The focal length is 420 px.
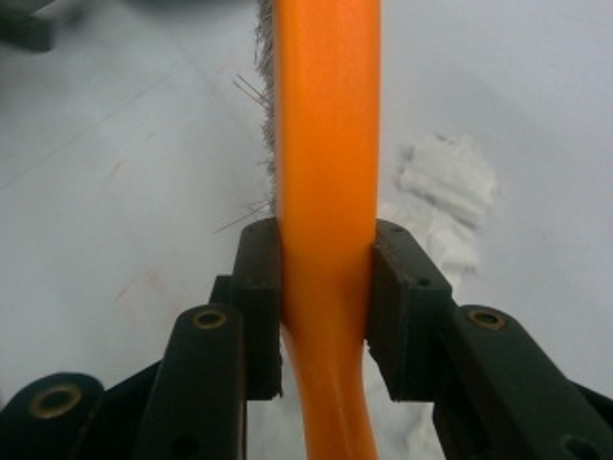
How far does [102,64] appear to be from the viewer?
11.39 inches

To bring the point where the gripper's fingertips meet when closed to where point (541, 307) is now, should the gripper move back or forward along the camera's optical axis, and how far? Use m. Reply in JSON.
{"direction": "forward", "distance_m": 0.093}

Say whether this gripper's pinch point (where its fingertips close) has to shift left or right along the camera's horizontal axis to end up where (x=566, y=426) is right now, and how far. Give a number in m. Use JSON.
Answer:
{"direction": "right", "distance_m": 0.028}

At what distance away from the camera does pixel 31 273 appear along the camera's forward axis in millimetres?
242

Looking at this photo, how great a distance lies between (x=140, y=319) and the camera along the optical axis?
0.744 feet

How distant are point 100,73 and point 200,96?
0.266 feet

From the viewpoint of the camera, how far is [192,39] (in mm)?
287

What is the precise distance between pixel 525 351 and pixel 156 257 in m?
0.211

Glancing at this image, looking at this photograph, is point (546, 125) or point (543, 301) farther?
point (546, 125)

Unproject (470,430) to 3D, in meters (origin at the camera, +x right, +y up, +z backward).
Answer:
(0.026, -0.031, -0.066)

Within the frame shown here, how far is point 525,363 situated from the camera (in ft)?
0.204

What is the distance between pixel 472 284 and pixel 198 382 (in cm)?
18.4

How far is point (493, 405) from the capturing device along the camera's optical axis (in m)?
0.056

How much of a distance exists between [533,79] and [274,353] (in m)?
0.242

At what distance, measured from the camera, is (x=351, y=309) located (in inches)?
3.70

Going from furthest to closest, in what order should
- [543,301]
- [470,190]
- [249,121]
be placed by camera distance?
[249,121], [470,190], [543,301]

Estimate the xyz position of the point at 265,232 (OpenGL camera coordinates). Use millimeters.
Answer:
(-10, -1, -102)

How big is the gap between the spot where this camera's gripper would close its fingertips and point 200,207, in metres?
0.149

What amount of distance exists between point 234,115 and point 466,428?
9.16 inches

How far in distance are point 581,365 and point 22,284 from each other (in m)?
0.301

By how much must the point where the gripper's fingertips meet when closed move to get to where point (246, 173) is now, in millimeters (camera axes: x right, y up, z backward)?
(-39, 40, -135)

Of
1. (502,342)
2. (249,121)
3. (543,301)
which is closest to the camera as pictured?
(502,342)

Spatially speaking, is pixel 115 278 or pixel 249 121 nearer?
pixel 115 278

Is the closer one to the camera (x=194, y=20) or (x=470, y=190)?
(x=470, y=190)

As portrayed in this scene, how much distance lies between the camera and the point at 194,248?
0.237 metres

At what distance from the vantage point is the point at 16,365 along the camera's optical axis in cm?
22.5

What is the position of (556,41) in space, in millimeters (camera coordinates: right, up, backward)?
(147, 111, -251)
